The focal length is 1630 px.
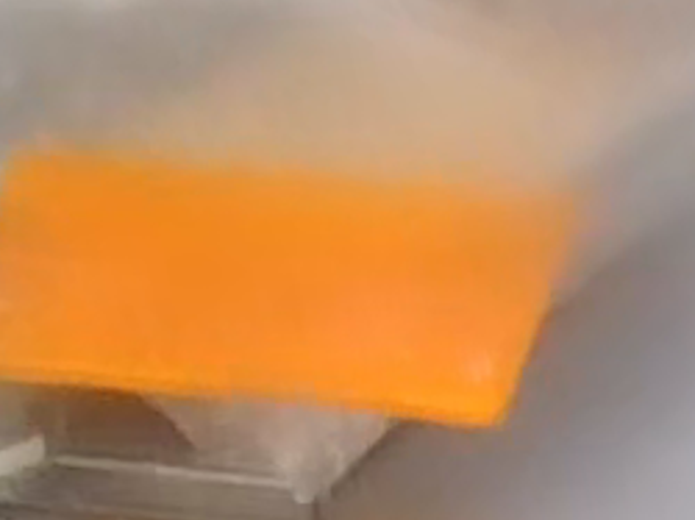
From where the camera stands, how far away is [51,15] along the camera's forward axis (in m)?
0.64

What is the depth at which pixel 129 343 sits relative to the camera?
1.597ft

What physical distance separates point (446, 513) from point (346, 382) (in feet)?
0.39

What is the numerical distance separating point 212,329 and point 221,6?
21.0cm

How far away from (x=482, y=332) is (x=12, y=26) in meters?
0.24

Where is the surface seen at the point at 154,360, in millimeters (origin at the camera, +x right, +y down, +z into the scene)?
(-57, 30, 482)

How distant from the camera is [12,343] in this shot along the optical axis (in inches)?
19.26

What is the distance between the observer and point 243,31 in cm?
66.2

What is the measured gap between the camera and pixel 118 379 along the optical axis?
481 mm

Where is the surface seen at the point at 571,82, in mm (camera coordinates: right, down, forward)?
(91, -72, 671)

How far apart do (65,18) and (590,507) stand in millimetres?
271

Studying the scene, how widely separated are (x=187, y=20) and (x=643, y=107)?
7.39 inches

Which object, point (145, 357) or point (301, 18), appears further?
point (301, 18)

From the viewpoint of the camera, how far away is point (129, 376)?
480mm

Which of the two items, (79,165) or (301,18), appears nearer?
(79,165)

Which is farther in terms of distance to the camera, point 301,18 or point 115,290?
point 301,18

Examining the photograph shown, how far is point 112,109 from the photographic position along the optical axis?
629 mm

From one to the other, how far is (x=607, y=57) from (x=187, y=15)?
6.67 inches

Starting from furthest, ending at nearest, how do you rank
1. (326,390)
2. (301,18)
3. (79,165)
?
(301,18) → (79,165) → (326,390)

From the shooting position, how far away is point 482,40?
669mm

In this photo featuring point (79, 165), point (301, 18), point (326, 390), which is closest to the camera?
point (326, 390)

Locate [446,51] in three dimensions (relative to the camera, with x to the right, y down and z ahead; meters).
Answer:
(0.040, -0.084, 0.671)

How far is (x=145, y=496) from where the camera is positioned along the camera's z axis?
1.876ft
